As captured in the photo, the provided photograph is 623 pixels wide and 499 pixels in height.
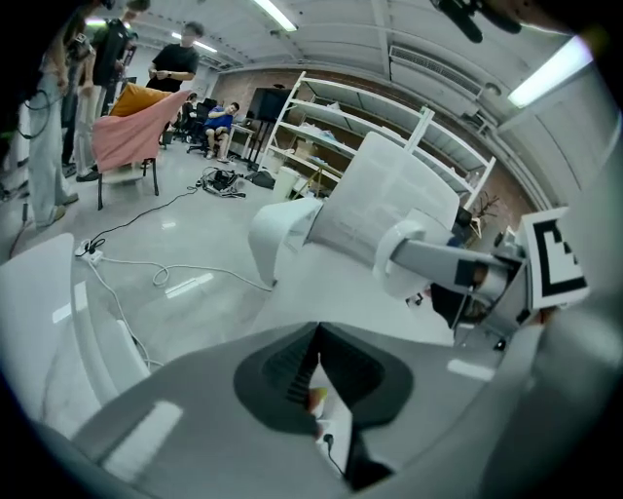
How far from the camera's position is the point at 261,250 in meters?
0.224

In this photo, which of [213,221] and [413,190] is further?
[213,221]

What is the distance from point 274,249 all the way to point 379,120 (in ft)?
9.225

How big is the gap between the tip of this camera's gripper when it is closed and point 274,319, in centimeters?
16.4

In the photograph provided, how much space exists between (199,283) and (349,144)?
8.709ft

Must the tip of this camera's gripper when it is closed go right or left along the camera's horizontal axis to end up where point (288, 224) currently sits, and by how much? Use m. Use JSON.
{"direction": "left", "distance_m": 0.050}

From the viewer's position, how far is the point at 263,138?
8.076 feet

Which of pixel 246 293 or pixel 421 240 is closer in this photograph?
pixel 421 240

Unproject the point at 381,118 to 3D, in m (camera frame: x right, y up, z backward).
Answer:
(1.029, 2.061, -1.764)

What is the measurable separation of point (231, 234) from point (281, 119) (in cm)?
218.0

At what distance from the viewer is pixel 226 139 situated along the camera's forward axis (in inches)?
86.46

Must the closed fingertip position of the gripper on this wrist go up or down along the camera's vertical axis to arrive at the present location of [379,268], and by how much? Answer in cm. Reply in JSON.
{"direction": "up", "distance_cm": 3.2}

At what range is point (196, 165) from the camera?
160.2 centimetres

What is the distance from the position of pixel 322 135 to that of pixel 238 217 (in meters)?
1.593

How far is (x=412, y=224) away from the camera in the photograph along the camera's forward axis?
120 mm

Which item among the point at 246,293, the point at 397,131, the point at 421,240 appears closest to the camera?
the point at 421,240

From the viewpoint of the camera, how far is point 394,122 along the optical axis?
1678 mm

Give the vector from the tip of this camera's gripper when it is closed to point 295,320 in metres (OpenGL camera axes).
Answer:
(-0.045, -0.075, -0.134)

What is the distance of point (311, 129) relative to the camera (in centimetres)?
180.3

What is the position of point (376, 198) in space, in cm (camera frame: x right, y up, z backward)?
(19.4, 16.1, -44.3)

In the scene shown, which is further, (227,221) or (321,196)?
(321,196)

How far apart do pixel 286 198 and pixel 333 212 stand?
5.796ft

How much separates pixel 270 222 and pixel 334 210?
0.285 metres

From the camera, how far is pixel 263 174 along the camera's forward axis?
6.823 feet

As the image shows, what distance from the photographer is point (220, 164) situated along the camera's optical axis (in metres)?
2.071

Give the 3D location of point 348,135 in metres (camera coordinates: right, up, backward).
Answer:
(0.542, 1.861, -2.059)

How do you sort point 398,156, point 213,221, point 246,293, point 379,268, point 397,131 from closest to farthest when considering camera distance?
point 379,268 → point 398,156 → point 246,293 → point 213,221 → point 397,131
